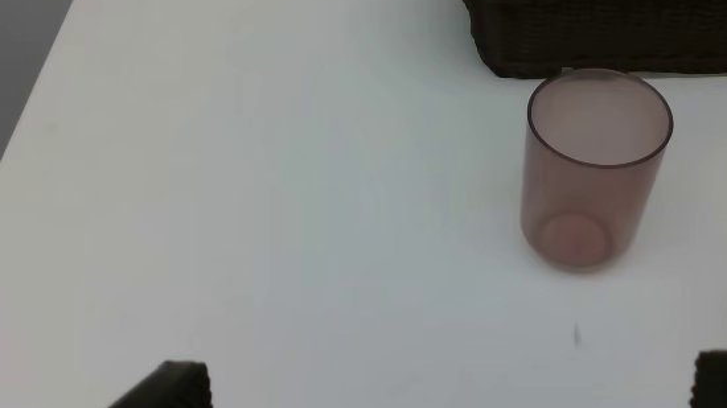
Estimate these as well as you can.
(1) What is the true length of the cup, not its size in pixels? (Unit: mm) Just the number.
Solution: 106
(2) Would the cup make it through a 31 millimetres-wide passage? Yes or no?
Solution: no
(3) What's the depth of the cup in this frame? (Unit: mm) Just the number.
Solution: 364
